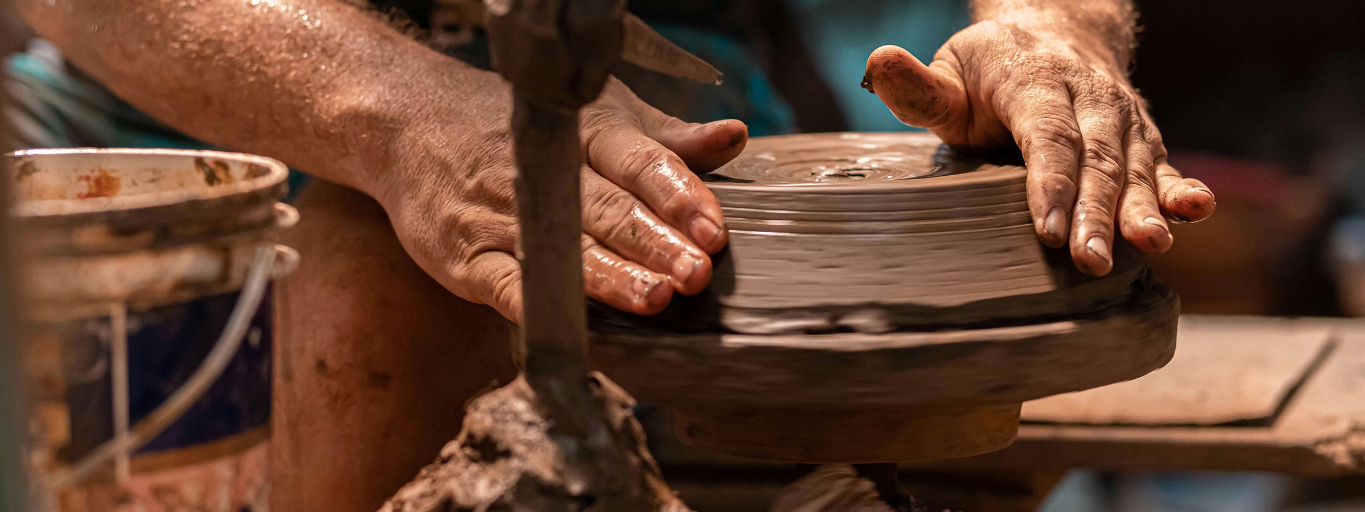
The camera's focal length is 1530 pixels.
which is deeper the spot at pixel (569,406) or the pottery wheel
Answer:
The pottery wheel.
I'd like to know the distance between the wet clay disc at (881,243) and the pottery wheel at (882,310).
Answer:
3.8 centimeters.
Distance from camera to the wet clay disc: does it exceed 100 centimeters? (yes/no)
Answer:
No.
For the log: distance between the spot at pixel (747,246) and the spot at pixel (569,406)?
Answer:
17.6 centimeters.
What's the distance to the spot at pixel (193,294) from the camera position?
Answer:
59.9 centimeters.
Depth to the spot at pixel (747,246), please.
Answer:
76.8 centimeters.
